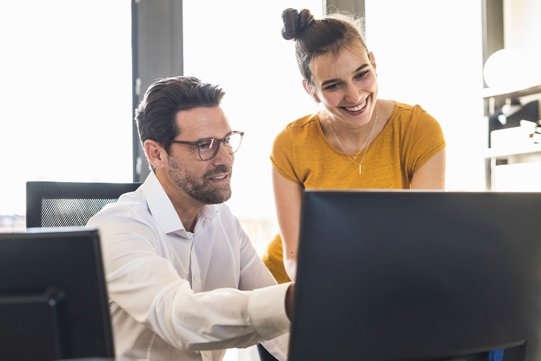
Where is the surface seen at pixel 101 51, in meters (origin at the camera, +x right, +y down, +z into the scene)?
(-0.85, -0.65, 2.48)

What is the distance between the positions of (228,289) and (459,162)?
3098 millimetres

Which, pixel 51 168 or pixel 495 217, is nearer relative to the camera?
pixel 495 217

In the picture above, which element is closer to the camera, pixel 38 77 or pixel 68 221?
pixel 68 221

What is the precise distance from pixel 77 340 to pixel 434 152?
1265 millimetres

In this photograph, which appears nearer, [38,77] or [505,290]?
[505,290]

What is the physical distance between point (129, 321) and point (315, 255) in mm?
759

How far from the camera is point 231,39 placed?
9.24 feet

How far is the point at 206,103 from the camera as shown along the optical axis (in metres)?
1.46

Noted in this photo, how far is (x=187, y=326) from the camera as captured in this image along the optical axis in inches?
31.4

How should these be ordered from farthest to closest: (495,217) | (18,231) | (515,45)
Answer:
(515,45)
(495,217)
(18,231)

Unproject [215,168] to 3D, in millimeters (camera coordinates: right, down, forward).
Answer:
(-159, -36, 1424)

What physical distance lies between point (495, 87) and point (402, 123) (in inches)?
67.9

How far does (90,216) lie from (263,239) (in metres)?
1.54

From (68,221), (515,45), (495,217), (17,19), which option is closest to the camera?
(495,217)

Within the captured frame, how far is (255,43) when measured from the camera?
9.50 feet

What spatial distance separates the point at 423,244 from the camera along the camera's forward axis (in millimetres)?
670

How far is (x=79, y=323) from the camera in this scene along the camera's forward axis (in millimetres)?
602

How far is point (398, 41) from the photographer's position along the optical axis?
10.9 ft

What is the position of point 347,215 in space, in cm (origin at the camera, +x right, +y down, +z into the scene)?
(10, 4, 61)

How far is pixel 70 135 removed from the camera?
242 cm

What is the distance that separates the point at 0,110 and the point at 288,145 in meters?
1.46

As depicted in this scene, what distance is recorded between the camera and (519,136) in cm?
288
